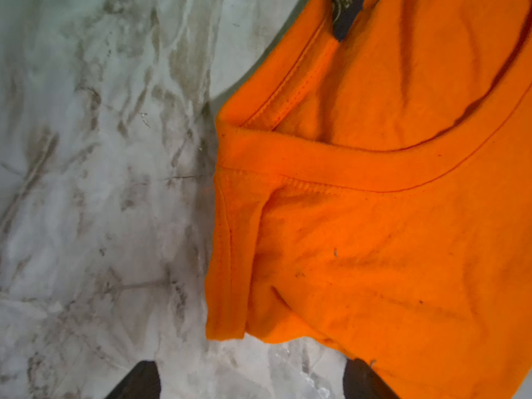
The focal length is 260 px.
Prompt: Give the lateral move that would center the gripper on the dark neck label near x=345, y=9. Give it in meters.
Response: Right by 0.039 meters

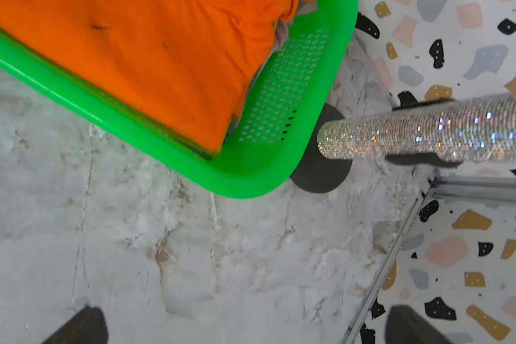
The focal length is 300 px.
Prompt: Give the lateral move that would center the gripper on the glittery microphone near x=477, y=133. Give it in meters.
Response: Right by 0.136 meters

